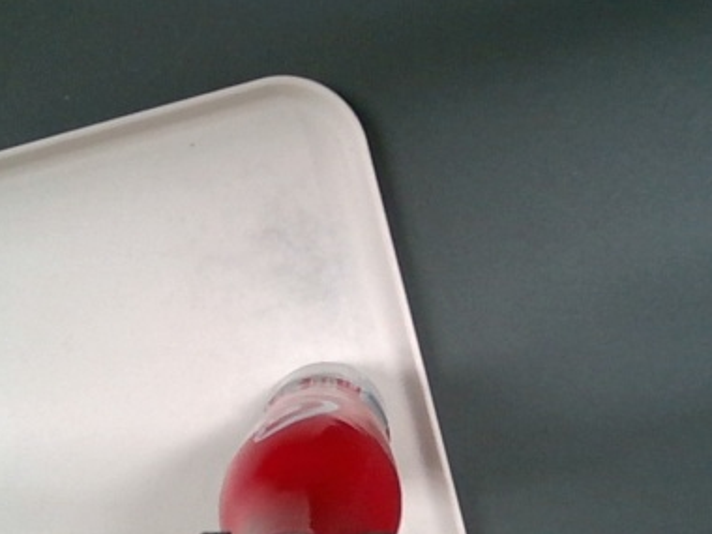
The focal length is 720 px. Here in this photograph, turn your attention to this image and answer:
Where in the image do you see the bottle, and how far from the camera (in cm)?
(310,484), 16.7 cm

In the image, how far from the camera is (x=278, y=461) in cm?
17.7

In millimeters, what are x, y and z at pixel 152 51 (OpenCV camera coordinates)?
(-83, -88, 300)

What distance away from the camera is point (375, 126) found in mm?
302

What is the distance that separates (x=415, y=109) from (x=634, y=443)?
0.168 meters

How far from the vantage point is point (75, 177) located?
0.977 feet

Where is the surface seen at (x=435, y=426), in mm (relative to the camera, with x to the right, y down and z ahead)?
(33, 67, 298)

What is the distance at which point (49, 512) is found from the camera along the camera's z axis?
297 millimetres

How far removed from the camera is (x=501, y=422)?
30.3cm

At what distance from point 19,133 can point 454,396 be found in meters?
0.211

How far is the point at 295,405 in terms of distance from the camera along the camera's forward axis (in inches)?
8.49

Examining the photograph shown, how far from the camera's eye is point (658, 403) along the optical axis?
305mm

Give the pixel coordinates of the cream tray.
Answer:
(6, 385)

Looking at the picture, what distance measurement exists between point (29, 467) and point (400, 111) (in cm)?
21.7

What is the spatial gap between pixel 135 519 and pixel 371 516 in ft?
0.560

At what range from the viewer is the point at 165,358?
0.299m
